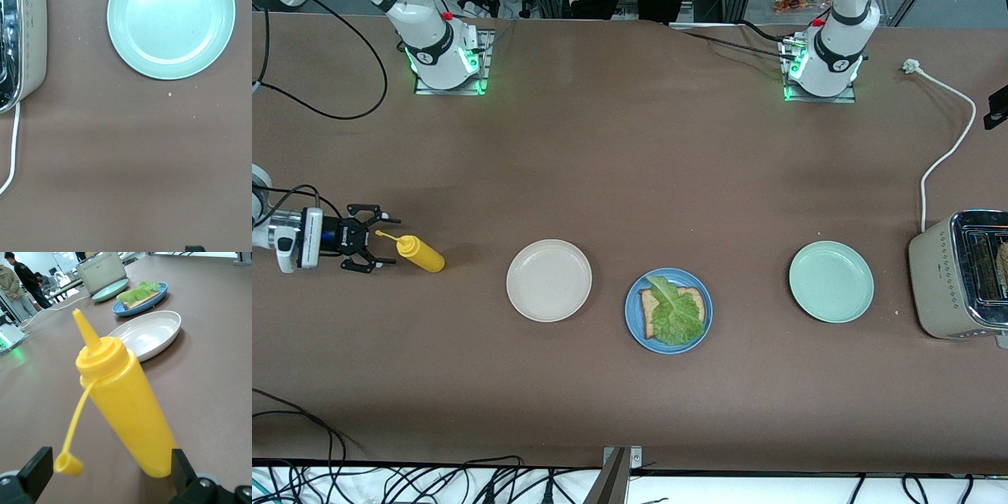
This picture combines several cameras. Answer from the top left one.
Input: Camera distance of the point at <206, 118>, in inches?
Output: 25.1 in
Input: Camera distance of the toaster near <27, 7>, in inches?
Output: 17.5 in
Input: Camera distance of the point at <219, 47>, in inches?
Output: 23.2 in
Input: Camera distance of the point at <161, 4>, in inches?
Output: 22.9 in
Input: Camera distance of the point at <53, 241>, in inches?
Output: 27.2 in
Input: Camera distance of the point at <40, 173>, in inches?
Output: 25.8 in
